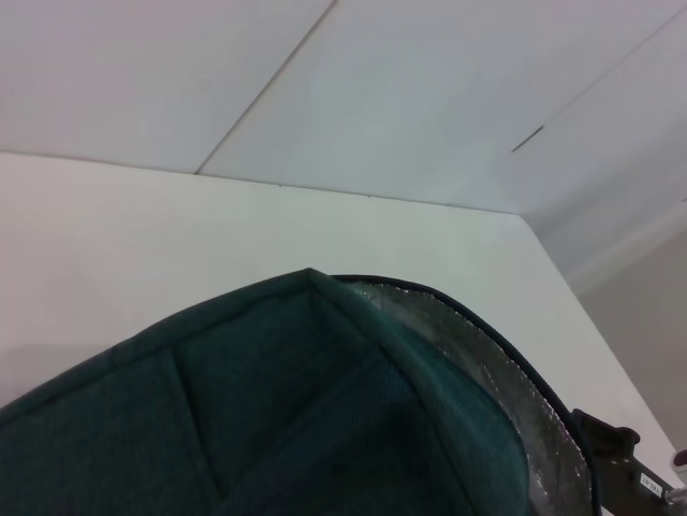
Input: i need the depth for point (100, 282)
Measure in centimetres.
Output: Point (100, 282) sits about 40.9 cm away.
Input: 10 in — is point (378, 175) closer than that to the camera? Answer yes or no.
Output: no
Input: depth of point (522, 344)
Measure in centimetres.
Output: The camera is 75.3 cm from point (522, 344).
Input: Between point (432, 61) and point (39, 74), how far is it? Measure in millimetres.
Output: 287 mm or so.
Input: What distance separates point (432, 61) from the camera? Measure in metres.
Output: Somewhere near 0.518 m.
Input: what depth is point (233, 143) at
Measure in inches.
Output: 20.1 in from the camera.
